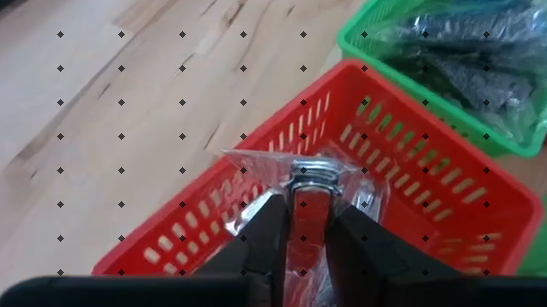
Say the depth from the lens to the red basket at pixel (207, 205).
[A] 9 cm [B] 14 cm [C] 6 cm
B
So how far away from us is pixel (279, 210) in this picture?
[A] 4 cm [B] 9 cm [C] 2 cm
B
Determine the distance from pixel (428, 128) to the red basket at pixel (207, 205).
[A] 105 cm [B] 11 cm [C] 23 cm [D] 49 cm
B
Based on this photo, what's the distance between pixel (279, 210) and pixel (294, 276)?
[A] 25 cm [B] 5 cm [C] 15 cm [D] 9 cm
D
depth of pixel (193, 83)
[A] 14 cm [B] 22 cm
B
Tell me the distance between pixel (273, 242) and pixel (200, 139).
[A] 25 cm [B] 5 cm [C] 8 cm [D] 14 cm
D
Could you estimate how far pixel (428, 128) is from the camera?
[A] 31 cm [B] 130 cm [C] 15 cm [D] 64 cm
C
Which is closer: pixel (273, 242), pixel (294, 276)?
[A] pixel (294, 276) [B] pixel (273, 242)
B
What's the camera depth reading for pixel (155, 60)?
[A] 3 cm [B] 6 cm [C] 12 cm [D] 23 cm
D
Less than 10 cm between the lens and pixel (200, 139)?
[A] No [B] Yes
A
